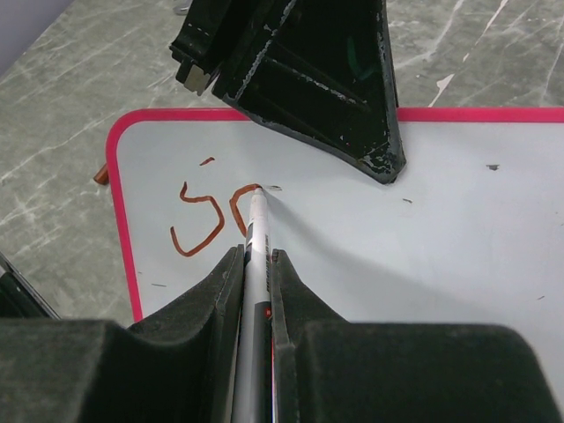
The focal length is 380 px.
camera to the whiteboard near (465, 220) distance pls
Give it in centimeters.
Roughly 17.6 cm.
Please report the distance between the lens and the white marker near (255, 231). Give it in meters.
Roughly 0.157 m.
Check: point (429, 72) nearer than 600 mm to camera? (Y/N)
Y.
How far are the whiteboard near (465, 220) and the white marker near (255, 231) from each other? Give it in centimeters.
Roughly 9.7 cm.
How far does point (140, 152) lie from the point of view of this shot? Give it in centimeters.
Roughly 19.2 cm.
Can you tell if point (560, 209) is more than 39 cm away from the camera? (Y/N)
N.
